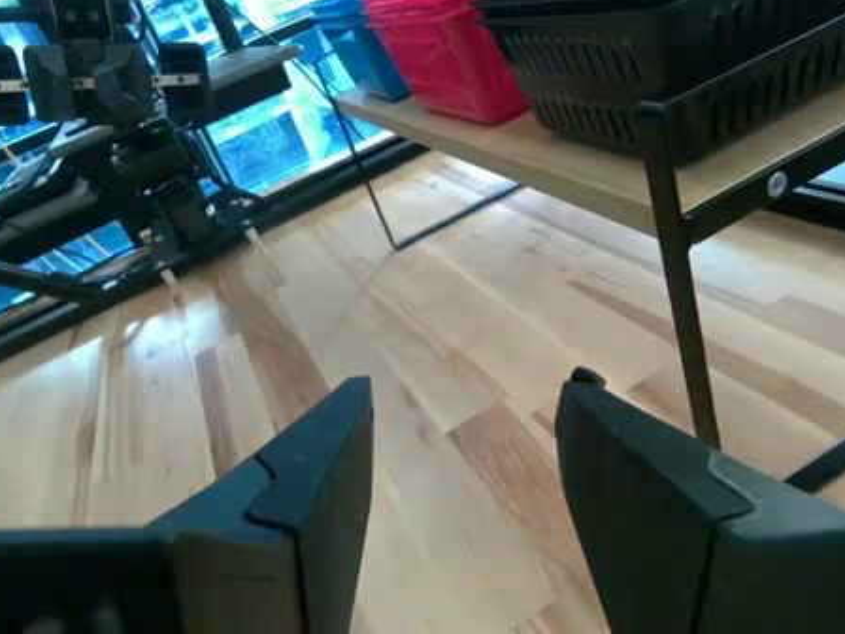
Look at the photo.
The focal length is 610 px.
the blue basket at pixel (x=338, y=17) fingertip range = 37 cm
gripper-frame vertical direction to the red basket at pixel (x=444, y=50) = up
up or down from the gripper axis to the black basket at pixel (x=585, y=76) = up
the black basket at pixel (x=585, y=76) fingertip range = 14 cm
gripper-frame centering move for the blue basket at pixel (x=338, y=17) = 6 cm left / 9 cm up
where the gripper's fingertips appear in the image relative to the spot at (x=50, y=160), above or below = below
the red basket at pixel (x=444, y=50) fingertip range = 22 cm
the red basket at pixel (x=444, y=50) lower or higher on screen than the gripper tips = higher
